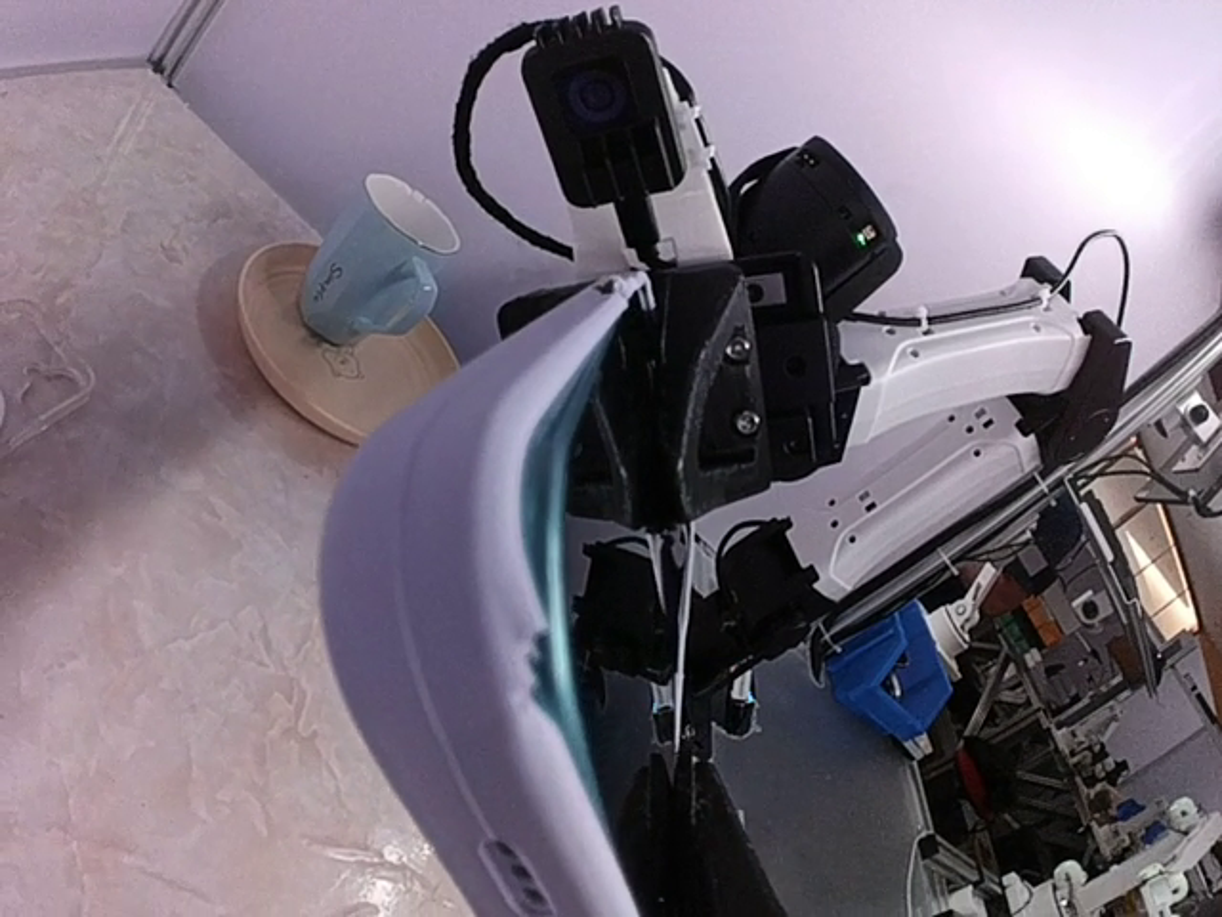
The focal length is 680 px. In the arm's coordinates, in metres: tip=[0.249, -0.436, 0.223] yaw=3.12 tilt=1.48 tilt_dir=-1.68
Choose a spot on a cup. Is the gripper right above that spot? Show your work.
Cup: pixel (371, 277)
Where the gripper would land: below the picture
Gap right in the picture ~ -0.091 m
Gap up in the picture ~ 0.364 m
Picture right, in the arm's axes = (cos(yaw), sin(yaw)) = (cos(3.12), sin(3.12)) = (-1.000, 0.022)
Picture up, in the arm's axes = (-sin(yaw), cos(yaw)) = (-0.022, -1.000)
Move = gap right * picture right + gap up * picture up = -0.091 * (-1.000, 0.022) + 0.364 * (-0.022, -1.000) = (0.083, -0.366) m
Target = tip + move = (0.249, -0.436) + (0.083, -0.366) = (0.332, -0.802) m
Distance to move = sqrt(0.083**2 + (-0.366)**2) = 0.375 m
Lined up (within 0.02 m)? 0.375 >= 0.02, so no
